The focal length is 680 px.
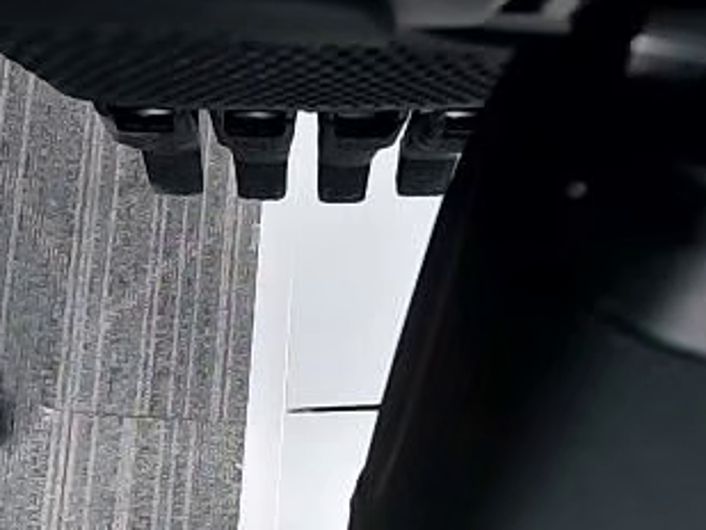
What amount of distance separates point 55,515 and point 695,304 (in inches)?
23.36

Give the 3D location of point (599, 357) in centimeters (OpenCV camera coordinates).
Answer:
(1.7, 0.6, 4.8)

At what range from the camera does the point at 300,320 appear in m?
0.543

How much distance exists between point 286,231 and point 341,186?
0.453 m

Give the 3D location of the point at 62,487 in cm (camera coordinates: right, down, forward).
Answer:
(-24.3, 18.6, 54.1)

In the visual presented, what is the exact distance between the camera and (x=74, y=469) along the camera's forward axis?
54.8 cm

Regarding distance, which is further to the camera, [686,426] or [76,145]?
[76,145]

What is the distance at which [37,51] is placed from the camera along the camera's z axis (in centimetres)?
6.7

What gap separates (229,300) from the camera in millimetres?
640

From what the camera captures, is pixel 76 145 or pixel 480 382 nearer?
pixel 480 382

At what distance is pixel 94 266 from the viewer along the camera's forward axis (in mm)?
589

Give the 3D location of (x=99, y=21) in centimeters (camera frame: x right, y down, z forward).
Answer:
(-2.1, -2.0, 5.6)

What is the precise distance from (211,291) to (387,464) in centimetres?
58.8

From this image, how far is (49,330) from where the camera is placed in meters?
0.561

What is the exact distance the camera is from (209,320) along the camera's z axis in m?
0.626

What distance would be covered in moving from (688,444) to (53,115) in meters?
0.639

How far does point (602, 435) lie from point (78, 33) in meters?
0.057

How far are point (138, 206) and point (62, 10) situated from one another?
59.1 centimetres

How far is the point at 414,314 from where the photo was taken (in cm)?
6.2

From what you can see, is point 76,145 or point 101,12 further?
point 76,145

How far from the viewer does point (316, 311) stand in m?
0.518
